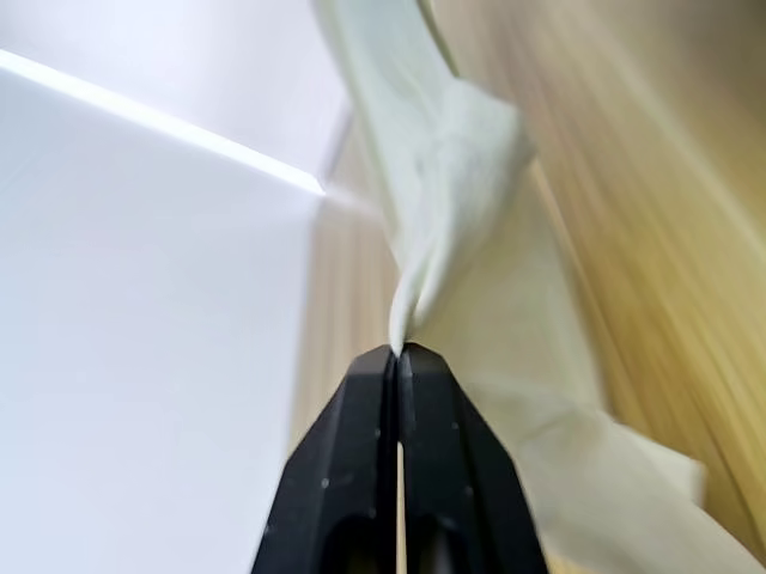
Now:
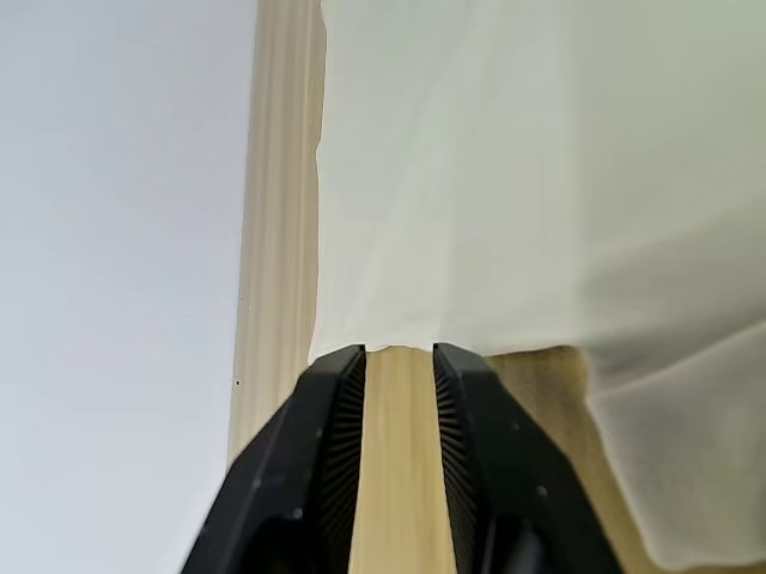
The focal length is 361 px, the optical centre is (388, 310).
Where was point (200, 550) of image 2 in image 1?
on the gripper
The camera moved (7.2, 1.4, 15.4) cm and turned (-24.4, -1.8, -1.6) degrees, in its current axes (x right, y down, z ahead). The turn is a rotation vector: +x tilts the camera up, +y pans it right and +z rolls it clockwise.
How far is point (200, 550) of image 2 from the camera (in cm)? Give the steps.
In image 1: it moves with the camera, so can't triangulate
Estimated depth ≈ 4.9 cm
